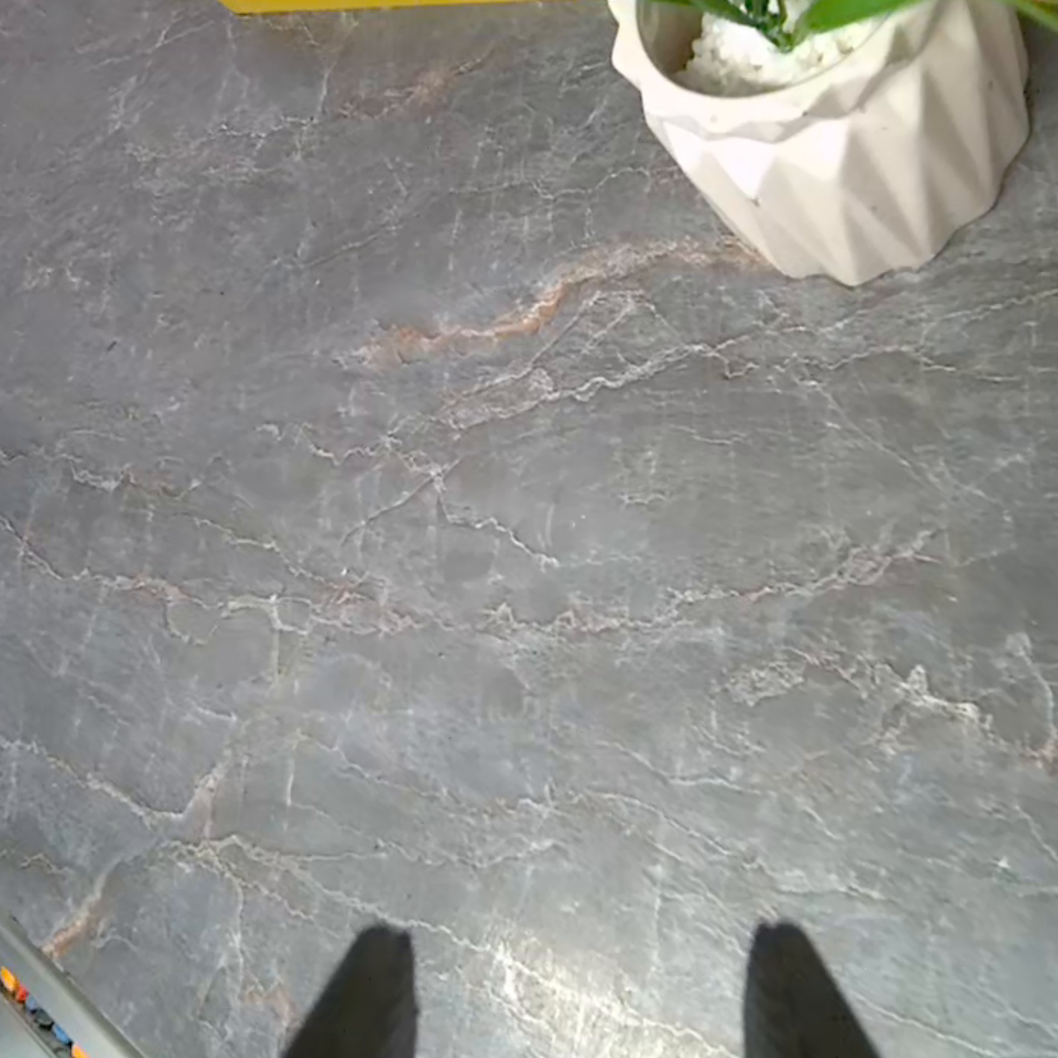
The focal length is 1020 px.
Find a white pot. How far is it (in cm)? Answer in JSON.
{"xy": [850, 164], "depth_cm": 23.4}
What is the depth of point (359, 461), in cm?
36.6
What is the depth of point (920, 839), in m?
0.243
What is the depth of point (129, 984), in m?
0.358
